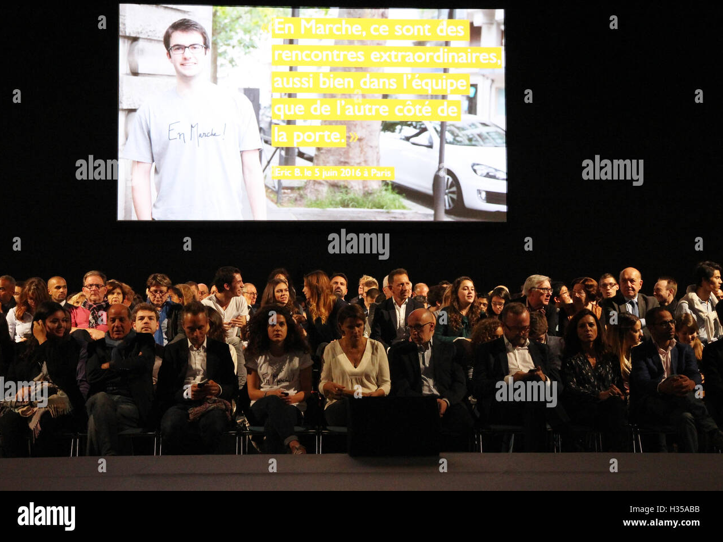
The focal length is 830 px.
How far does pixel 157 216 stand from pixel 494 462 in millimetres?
4405

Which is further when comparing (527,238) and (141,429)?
(527,238)

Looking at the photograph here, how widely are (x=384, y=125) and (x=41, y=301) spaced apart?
318 cm

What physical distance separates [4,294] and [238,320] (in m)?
1.73

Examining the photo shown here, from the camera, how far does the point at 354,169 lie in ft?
23.1

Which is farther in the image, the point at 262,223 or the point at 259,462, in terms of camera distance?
the point at 262,223

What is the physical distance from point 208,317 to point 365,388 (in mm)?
927

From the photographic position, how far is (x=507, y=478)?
3019 millimetres

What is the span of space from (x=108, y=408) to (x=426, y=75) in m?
4.19

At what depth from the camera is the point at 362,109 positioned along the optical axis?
7035 millimetres

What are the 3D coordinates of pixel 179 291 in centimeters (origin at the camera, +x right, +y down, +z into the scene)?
(-126, 14, 576)

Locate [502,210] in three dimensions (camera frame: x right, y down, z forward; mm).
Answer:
(1217, -524, 7219)

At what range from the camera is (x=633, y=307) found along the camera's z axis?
596 cm

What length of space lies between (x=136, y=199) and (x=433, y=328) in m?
3.39

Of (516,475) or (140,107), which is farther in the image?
(140,107)

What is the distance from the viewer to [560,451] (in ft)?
14.5

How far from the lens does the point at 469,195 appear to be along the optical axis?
7.20 metres

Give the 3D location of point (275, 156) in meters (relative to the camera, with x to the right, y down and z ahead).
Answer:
(-0.73, -0.97, 7.02)

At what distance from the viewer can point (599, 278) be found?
7472 millimetres

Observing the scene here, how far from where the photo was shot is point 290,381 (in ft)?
14.4

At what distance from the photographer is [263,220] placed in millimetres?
7079
